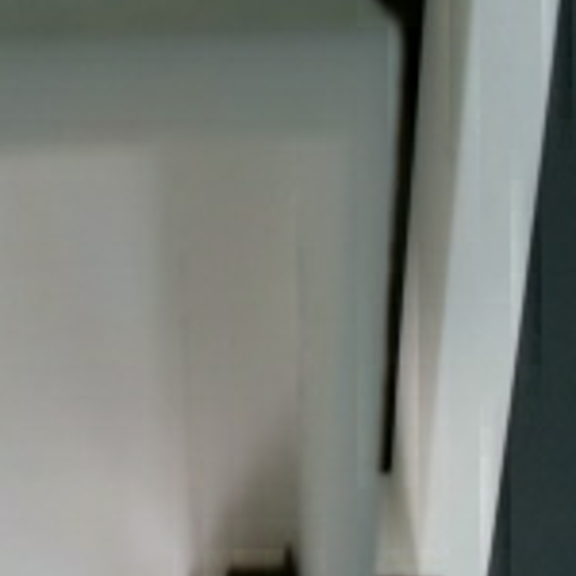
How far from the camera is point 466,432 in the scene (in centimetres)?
16.2

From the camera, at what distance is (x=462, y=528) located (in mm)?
170

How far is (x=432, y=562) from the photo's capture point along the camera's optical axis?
17.2 cm

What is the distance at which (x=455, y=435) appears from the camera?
0.162 meters

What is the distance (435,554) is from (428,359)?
0.107ft

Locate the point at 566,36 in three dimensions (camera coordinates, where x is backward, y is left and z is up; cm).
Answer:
(-17.1, -7.7, 3.9)

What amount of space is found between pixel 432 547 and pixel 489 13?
0.271ft

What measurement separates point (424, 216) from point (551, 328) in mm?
55

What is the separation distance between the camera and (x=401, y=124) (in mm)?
170

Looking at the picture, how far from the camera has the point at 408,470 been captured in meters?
0.183

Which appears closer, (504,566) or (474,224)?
(474,224)

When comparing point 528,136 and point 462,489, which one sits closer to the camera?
point 528,136

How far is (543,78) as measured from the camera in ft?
0.458

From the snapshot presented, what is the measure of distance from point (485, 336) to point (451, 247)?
0.058 feet

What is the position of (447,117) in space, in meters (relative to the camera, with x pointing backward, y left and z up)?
(-0.148, -0.038, 0.023)

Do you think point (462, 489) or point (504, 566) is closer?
point (462, 489)

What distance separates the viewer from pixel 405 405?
0.607ft
